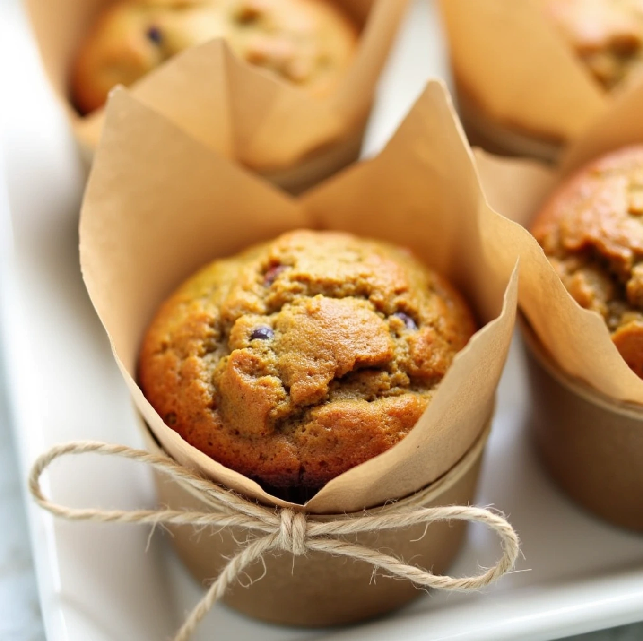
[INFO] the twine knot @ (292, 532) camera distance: 0.232m
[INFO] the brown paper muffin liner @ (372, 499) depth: 0.238m
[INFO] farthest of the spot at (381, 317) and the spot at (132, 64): the spot at (132, 64)
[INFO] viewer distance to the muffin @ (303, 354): 0.247m
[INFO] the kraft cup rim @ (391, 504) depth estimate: 0.240m
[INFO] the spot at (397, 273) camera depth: 0.266m
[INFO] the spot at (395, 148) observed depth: 0.282m
